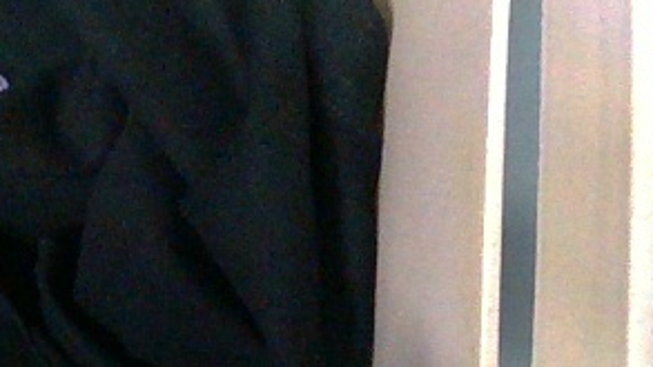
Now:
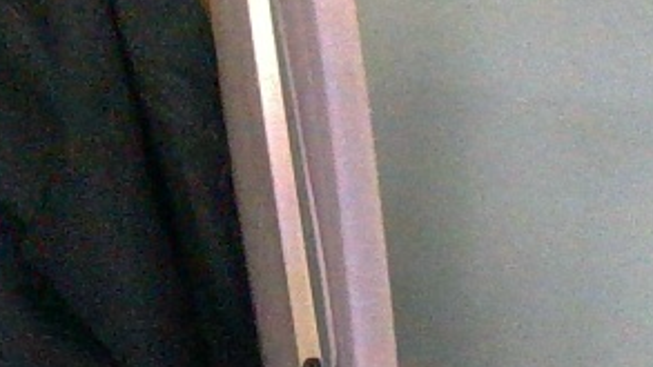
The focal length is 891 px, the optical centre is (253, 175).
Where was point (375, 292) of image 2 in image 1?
moved
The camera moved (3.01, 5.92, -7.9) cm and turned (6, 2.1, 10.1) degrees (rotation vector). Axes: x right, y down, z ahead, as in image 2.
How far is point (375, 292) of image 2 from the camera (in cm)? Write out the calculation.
Same point in image 1: it moved, so can't triangulate
Estimated depth ≈ 7.5 cm
